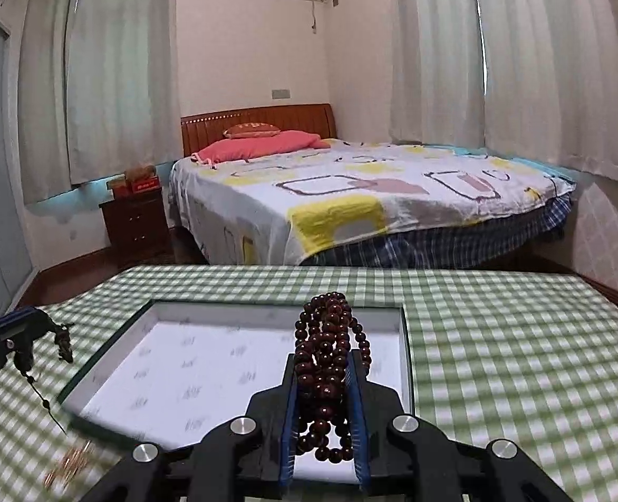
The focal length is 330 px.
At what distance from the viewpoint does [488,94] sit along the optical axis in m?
1.44

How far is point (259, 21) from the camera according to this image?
2.33m

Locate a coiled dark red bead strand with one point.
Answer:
[328, 351]

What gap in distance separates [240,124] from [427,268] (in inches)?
78.09

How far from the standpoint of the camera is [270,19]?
7.777 feet

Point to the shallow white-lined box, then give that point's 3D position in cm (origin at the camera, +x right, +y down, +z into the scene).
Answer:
[193, 351], at (-13.5, 11.4, 34.6)

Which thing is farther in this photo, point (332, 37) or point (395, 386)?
point (332, 37)

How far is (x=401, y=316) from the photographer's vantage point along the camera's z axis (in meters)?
0.34

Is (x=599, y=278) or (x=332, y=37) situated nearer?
(x=599, y=278)

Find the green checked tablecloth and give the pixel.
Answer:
(531, 377)

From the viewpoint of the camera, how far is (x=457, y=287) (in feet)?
1.53

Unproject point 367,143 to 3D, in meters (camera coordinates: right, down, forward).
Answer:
(0.476, -0.898, 2.556)

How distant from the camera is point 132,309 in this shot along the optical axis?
0.46 m

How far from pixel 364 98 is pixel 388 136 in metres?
0.45

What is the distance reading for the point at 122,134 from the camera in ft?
6.62

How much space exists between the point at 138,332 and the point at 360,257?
460mm

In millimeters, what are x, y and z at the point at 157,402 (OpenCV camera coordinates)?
(-153, 146, 271)

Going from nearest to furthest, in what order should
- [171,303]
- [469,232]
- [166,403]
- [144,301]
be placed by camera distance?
[166,403]
[171,303]
[144,301]
[469,232]

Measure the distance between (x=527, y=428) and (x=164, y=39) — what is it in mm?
2832

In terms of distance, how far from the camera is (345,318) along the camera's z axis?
0.14 metres
